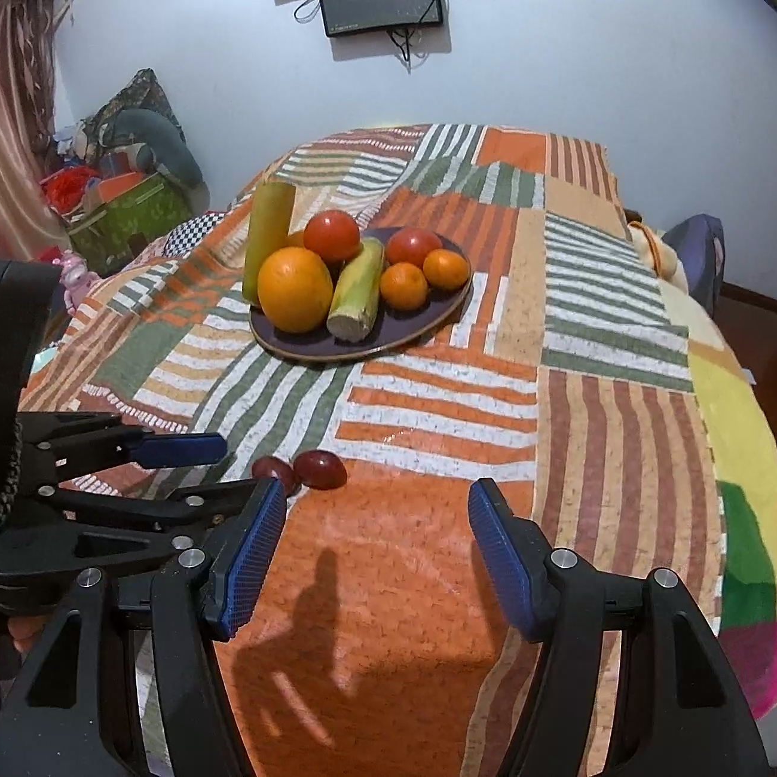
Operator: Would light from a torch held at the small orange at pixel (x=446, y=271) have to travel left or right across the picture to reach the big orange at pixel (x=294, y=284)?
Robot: Left
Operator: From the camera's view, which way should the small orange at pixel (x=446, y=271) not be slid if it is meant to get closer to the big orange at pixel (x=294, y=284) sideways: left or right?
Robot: Right
